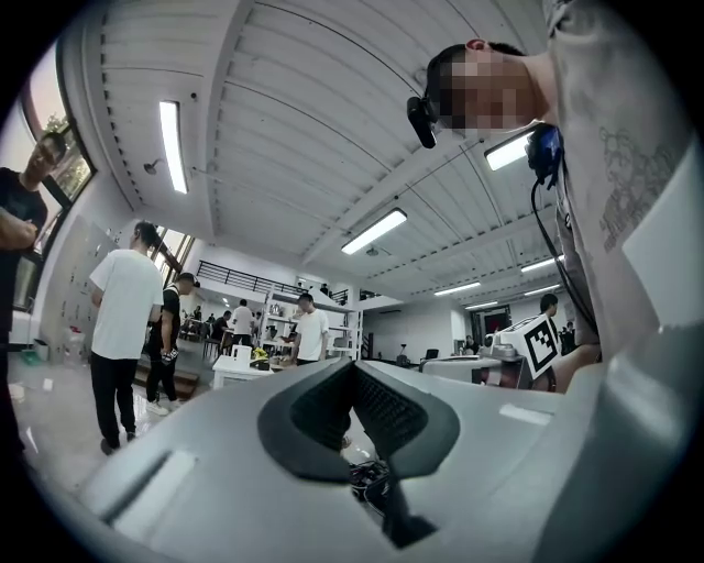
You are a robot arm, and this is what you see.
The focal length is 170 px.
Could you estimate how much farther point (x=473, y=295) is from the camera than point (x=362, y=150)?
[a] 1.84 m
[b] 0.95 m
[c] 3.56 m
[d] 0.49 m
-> [c] 3.56 m
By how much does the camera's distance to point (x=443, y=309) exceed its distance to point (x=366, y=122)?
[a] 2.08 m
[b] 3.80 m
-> [b] 3.80 m
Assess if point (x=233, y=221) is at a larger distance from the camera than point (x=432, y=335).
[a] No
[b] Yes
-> [a] No
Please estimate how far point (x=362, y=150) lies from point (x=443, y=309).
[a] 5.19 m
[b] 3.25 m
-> [a] 5.19 m
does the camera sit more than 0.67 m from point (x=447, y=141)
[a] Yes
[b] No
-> [a] Yes
